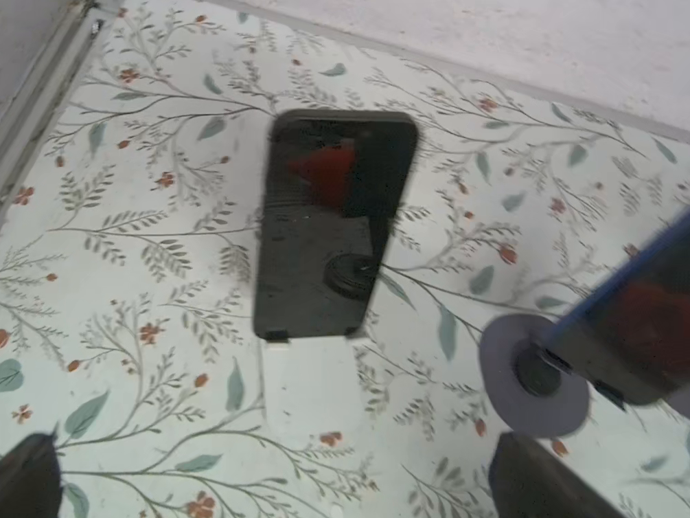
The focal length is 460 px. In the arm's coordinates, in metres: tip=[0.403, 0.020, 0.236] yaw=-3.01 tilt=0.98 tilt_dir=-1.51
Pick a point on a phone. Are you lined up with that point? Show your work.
Phone: pixel (342, 155)
Spot straight below the gripper: (256, 464)
Error right in the picture ~ 0.030 m
Error up in the picture ~ 0.116 m
Picture right, in the arm's axes = (cos(yaw), sin(yaw)) = (cos(-3.01), sin(-3.01)) = (-0.991, -0.131)
Picture up, in the arm's axes = (-sin(yaw), cos(yaw)) = (0.131, -0.991)
Move = error right * picture right + error up * picture up = 0.030 * (-0.991, -0.131) + 0.116 * (0.131, -0.991) = (-0.015, -0.119) m
New position = tip + move = (0.403, 0.020) + (-0.015, -0.119) = (0.388, -0.099) m
Length of the move = sqrt((-0.015)**2 + (-0.119)**2) = 0.120 m
Lined up (within 0.02 m)? 0.120 >= 0.02, so no
